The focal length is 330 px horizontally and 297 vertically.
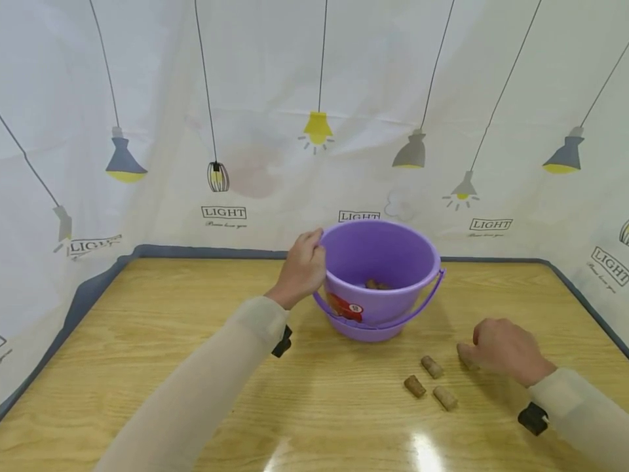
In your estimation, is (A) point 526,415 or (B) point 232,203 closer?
(A) point 526,415

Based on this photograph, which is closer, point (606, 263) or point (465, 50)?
point (465, 50)

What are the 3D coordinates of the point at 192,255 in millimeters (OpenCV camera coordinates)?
(-284, 51, 788)

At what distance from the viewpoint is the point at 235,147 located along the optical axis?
628 millimetres

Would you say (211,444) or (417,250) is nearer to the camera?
(211,444)

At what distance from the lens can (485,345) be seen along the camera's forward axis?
18.24 inches

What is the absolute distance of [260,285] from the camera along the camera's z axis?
732 mm

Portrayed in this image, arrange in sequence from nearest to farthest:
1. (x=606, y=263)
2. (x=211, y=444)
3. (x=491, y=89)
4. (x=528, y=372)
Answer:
(x=528, y=372) → (x=211, y=444) → (x=491, y=89) → (x=606, y=263)

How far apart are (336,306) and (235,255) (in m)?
0.335

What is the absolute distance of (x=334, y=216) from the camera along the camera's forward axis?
2.360 ft

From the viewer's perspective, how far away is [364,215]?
0.717 metres

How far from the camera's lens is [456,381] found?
20.43 inches

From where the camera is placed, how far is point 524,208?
67.1 cm

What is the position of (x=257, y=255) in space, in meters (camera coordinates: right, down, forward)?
(-0.134, 0.052, 0.787)

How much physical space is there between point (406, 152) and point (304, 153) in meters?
0.192

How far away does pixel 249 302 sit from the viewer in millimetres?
438

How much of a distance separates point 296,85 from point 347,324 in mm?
453

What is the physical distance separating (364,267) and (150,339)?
410 millimetres

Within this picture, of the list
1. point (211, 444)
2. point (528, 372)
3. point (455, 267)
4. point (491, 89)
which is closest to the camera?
point (528, 372)

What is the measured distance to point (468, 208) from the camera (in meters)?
0.680

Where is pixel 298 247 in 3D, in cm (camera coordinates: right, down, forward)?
(-2.5, 2.1, 51.2)

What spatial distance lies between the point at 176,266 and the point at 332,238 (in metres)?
0.400

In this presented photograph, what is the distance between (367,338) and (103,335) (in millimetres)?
478
